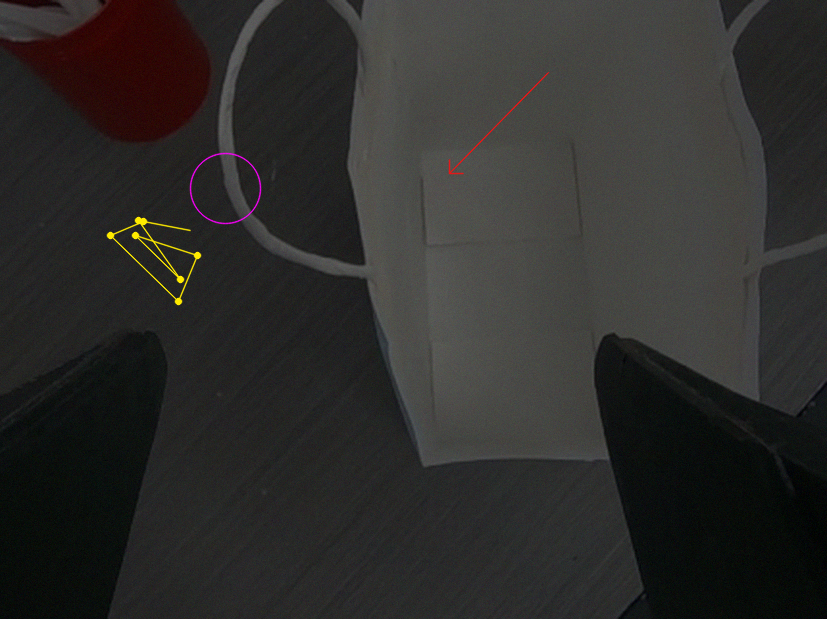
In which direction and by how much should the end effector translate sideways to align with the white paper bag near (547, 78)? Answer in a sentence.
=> The off-center distance of the white paper bag near (547, 78) from the gripper centerline is 0.090 metres to the right.
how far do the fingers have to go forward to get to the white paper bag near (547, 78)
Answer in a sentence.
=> Projected onto the approach axis, the distance from the fingertips to the white paper bag near (547, 78) comes to 0.261 metres.
